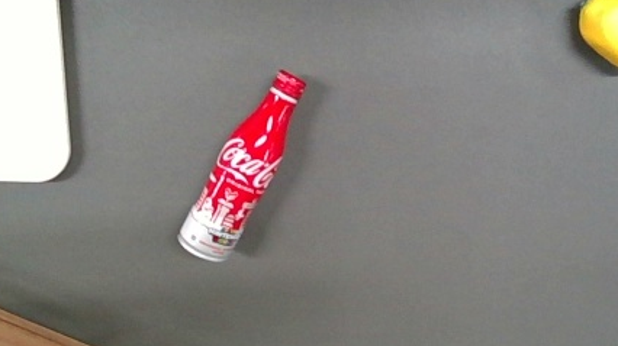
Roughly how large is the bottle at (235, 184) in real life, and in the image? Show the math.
Real size: about 19.0 cm
Edge pixels: (199, 256), (293, 73)
Size in the image = sqrt((293 - 199)^2 + (256 - 73)^2) = 206 px
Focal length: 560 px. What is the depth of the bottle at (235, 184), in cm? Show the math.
Depth = focal length * real size / size in the image = 560 * 19.0 / 206 = 51.7 cm
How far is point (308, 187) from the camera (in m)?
0.550
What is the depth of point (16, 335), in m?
0.533
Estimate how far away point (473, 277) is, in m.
0.566
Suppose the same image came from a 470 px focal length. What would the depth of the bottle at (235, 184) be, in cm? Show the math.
Depth = focal length * real size / size in the image = 470 * 19.0 / 206 = 43.3 cm
